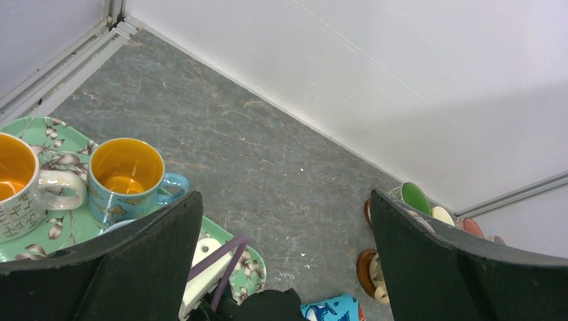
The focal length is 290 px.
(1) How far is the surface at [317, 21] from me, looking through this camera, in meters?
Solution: 0.603
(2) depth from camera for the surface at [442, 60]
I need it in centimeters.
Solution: 62.6
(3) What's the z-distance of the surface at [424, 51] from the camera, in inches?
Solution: 24.4
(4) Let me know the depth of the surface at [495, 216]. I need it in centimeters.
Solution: 93.2
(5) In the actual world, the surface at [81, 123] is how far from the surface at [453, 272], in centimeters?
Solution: 56.0
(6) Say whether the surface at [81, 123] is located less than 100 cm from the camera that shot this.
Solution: Yes
